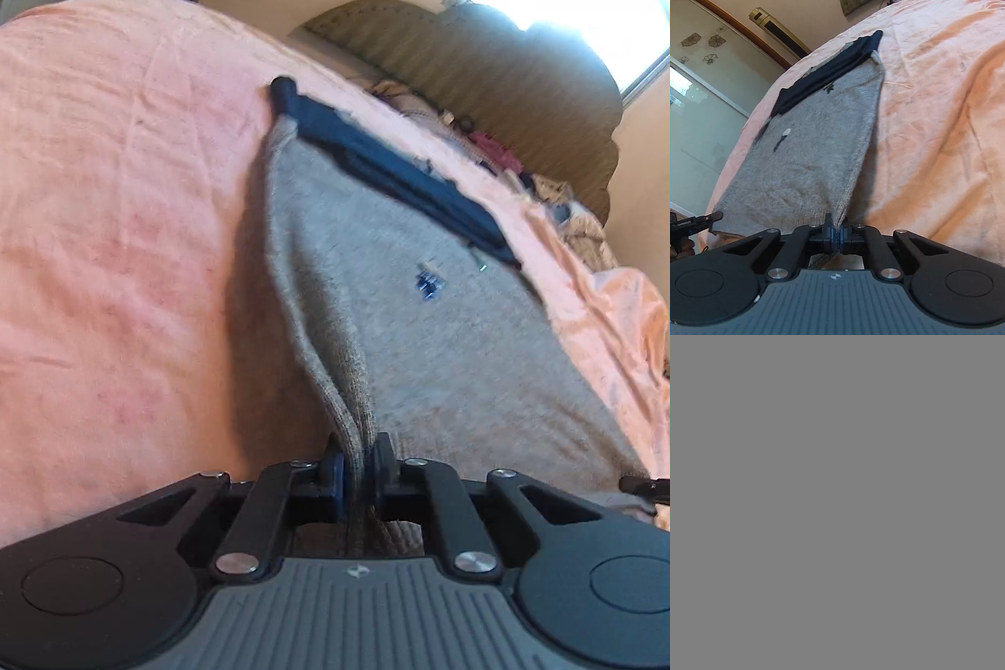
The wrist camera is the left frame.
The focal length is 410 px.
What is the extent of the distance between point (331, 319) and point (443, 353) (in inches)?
5.07

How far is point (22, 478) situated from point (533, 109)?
2002 mm

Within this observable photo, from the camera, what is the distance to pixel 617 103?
55.72 inches

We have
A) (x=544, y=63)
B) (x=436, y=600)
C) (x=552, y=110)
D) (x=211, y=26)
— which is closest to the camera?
(x=436, y=600)

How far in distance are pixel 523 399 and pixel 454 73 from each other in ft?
5.046

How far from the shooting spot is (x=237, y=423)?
0.169m

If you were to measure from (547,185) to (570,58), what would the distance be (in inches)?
25.91

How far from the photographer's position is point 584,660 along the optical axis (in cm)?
3.2

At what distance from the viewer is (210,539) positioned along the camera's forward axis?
74 mm

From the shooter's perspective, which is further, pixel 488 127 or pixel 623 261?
pixel 623 261

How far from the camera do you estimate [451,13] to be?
44.35 inches

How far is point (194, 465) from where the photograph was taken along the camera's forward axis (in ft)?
0.482

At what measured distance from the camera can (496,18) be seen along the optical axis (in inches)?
44.75

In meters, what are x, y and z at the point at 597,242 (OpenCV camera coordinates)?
(1.057, -0.388, 1.374)

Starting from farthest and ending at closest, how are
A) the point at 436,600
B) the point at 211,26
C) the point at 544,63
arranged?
1. the point at 544,63
2. the point at 211,26
3. the point at 436,600

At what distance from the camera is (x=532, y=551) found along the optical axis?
6.0 cm

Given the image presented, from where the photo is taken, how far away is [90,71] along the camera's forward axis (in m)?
0.254

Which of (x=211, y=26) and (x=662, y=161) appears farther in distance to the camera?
(x=662, y=161)

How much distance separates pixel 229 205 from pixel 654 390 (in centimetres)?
81.7

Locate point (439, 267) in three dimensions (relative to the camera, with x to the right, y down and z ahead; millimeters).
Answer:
(101, -66, 383)

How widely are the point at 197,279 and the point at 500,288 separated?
364 mm

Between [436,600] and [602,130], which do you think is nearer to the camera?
[436,600]

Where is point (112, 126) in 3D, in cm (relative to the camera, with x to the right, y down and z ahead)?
(-16.1, -14.9, 23.1)
